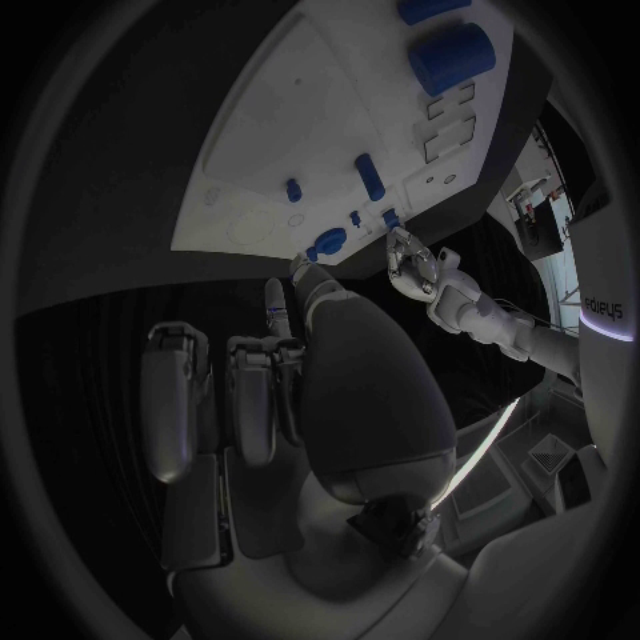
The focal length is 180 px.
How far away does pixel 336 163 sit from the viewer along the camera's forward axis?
14.4 cm

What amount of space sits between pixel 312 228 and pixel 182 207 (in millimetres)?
184

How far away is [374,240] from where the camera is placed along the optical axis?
0.402 m

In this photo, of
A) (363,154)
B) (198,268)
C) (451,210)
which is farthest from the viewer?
(451,210)

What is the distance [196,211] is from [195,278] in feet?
0.453

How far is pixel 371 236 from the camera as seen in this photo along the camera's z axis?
375 millimetres

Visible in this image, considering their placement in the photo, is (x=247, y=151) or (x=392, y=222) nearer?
(x=247, y=151)

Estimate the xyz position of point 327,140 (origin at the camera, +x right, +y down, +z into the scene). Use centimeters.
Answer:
(0.9, -11.5, 11.7)

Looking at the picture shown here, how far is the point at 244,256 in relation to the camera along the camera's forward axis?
0.268 meters

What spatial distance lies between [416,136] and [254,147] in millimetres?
163

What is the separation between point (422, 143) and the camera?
5.11 inches

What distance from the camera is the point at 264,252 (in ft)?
0.910

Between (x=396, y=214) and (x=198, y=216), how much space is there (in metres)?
0.322

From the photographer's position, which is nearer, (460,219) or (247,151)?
(247,151)

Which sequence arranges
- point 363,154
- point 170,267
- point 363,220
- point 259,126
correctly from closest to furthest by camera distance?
point 259,126
point 363,154
point 170,267
point 363,220

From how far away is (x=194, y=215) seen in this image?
0.479ft

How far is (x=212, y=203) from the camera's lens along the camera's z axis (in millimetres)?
145

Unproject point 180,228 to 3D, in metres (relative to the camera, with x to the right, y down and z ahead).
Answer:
(-0.145, -0.078, 0.151)

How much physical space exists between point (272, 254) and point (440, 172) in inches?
11.50

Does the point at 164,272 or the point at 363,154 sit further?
the point at 164,272

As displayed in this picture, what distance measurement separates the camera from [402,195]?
24.7 centimetres

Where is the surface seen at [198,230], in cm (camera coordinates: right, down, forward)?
(-13.1, -8.0, 16.6)

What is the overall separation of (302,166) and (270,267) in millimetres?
225
